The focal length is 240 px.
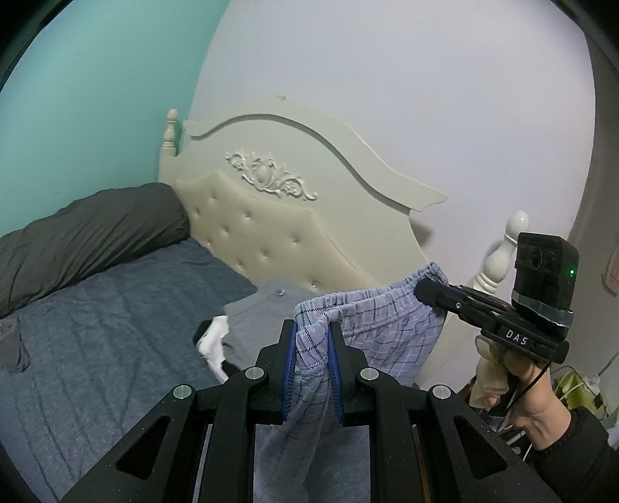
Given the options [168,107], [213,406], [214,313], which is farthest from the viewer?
[168,107]

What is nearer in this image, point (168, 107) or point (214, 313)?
point (214, 313)

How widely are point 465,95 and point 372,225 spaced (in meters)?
0.459

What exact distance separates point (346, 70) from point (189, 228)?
870 mm

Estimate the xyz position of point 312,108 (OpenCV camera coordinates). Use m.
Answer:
(0.004, -0.412, 0.535)

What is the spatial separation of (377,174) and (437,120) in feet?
0.809

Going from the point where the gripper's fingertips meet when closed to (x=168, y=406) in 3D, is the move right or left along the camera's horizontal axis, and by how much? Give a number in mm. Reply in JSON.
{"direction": "left", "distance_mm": 44}

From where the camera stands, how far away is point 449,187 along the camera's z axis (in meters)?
0.528

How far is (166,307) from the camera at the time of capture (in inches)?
25.91

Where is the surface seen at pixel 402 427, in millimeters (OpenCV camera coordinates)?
(26, 47, 53)

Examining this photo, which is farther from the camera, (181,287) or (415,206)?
(181,287)

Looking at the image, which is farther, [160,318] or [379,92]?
[160,318]

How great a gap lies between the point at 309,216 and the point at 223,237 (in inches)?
14.97

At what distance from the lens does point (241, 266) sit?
0.853m

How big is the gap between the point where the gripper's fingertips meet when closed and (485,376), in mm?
214

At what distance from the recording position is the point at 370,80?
1.715ft

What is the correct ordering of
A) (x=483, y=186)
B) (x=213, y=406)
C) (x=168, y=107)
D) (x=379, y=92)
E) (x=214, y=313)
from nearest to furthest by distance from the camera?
(x=213, y=406), (x=483, y=186), (x=379, y=92), (x=214, y=313), (x=168, y=107)

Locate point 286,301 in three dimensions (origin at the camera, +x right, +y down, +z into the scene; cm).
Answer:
(-4.7, 7.2, 45.3)

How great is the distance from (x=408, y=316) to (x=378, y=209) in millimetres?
432

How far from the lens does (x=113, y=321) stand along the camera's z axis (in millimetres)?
528

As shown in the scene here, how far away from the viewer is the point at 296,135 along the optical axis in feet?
1.952

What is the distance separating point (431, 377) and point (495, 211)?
58.5 cm

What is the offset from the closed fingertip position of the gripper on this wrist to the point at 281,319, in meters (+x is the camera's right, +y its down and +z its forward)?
(-0.053, 0.065, 0.295)

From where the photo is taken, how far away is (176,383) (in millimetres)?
473

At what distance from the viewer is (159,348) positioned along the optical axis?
534 millimetres

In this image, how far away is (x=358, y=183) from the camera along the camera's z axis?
0.560 m

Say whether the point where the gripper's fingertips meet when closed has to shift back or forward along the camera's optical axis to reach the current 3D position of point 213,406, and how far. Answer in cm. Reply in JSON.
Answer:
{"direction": "back", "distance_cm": 7.0}
